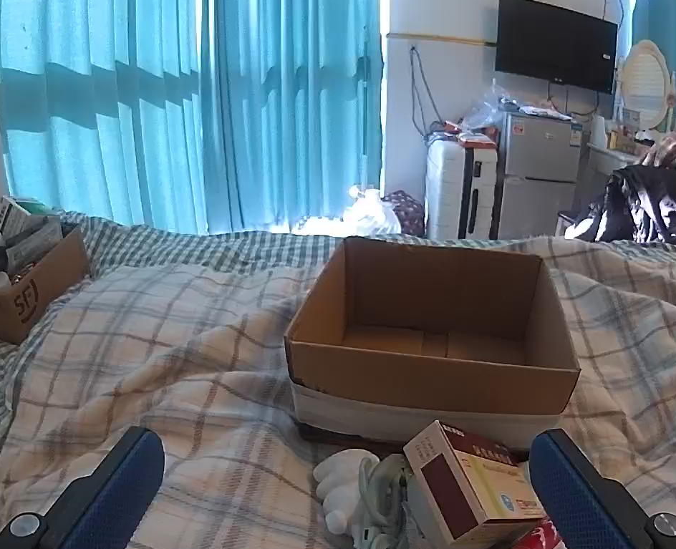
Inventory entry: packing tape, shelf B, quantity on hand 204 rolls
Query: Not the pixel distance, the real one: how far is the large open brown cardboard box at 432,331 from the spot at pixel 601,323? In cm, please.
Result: 20.9 centimetres
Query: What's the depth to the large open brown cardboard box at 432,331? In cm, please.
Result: 49.1 centimetres
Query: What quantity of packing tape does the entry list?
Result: 204 rolls
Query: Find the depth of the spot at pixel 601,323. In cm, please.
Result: 45.5 centimetres
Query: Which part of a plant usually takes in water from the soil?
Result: The roots
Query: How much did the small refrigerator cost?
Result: Can't tell from the photo.
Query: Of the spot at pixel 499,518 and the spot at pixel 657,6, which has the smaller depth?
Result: The spot at pixel 499,518
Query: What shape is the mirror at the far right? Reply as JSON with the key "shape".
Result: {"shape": "oval"}
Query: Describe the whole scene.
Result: This is a sunlit bedroom seen from over a bed with a plaid cover, where an open cardboard box and a few small items are lying. Behind the bed are blue-green curtains, a suitcase, a small refrigerator and a wall-mounted screen. Two dark blue gripper fingers show at the bottom edge.
